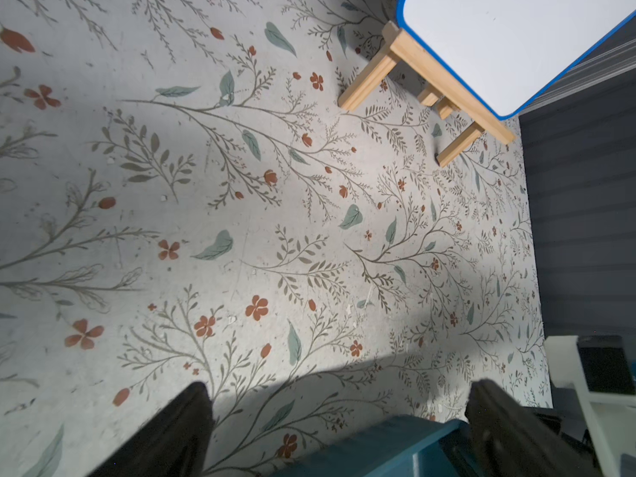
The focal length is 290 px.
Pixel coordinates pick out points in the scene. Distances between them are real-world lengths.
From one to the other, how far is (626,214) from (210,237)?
76.0cm

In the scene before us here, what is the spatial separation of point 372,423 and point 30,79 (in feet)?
1.041

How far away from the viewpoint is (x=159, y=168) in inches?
7.15

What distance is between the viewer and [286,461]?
20.7 centimetres

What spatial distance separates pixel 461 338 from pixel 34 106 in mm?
433

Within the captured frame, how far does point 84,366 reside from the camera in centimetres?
15.2

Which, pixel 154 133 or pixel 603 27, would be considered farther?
pixel 603 27

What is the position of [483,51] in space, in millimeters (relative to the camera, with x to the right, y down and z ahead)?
(151, -160, 248)

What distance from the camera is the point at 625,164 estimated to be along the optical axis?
533 mm

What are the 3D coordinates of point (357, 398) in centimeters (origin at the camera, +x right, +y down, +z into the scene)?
(3.5, 13.0, 25.1)

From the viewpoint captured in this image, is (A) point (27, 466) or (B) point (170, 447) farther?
(A) point (27, 466)

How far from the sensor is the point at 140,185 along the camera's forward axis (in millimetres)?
174

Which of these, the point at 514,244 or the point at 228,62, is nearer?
the point at 228,62

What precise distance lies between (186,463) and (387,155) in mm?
303

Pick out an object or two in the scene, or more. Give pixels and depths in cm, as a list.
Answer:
- storage box [371,455]: 20.3 cm

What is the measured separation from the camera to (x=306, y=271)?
23.7cm

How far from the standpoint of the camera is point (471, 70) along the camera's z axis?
0.261m

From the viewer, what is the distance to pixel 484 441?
0.276ft
